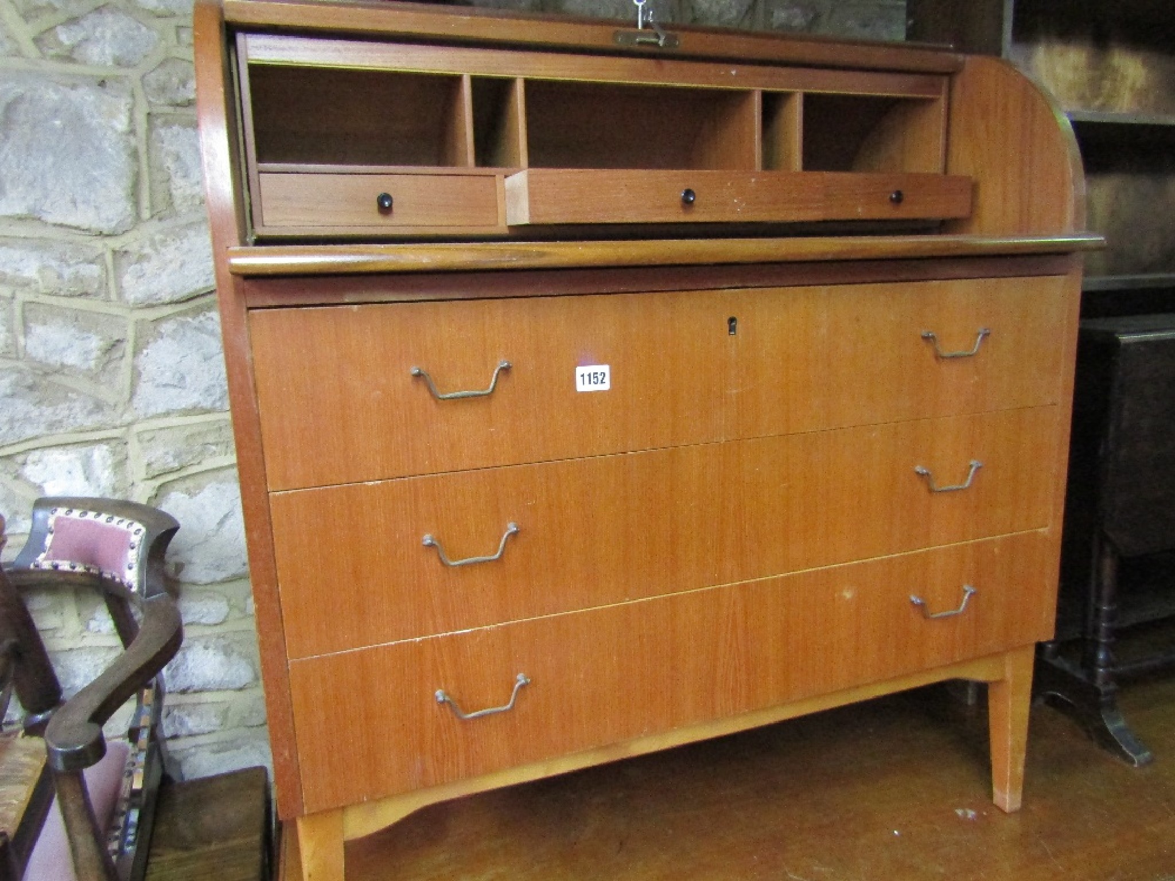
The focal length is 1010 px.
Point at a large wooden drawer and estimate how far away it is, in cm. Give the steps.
Location: (649, 364)
Edge pixels: (261, 400), (1048, 340)
Apparent span = sqrt((1048 - 261)^2 + (400 - 340)^2) = 789 px
Real span: about 78.6 cm
Depth = focal length * real span / apparent span = 1010 * 78.6 / 789 = 100.6 cm
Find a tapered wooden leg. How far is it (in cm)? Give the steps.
Location: (1010, 727)
Edge pixels: (1005, 811), (1015, 648)
Apparent span = sqrt((1015 - 1005)^2 + (811 - 648)^2) = 163 px
Real span: about 20.3 cm
Depth = focal length * real span / apparent span = 1010 * 20.3 / 163 = 125.8 cm
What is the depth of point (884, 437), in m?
1.11
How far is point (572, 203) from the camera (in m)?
1.05
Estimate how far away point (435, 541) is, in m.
0.97
